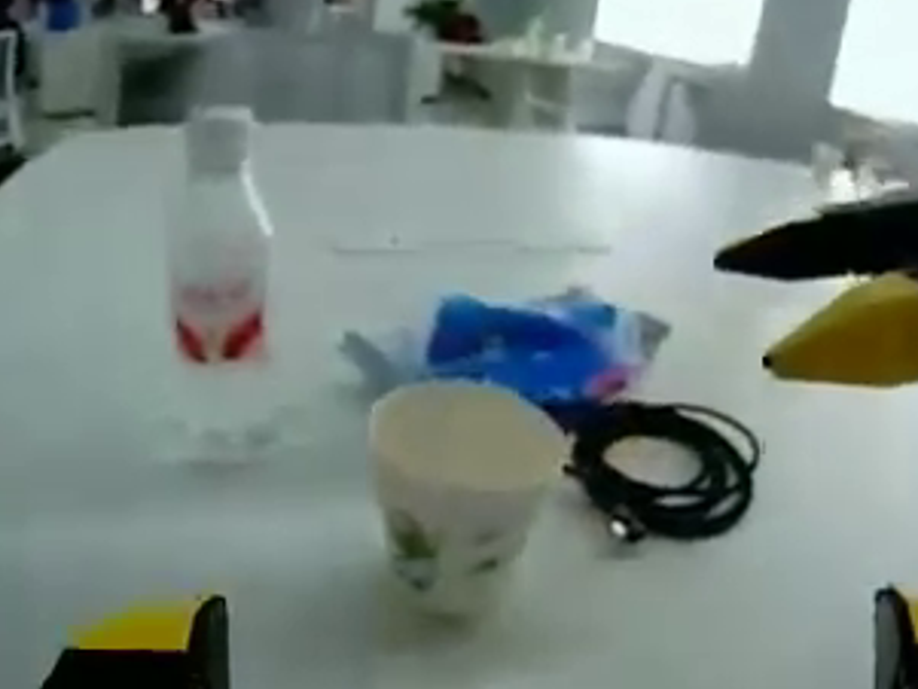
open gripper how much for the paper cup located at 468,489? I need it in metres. Best guess: 0.07m.
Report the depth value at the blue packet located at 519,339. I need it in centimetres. The blue packet located at 519,339 sits about 41cm away.
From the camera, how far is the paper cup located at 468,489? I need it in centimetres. About 21cm from the camera.
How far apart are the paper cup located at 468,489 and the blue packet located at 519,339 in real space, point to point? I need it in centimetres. About 21cm apart.
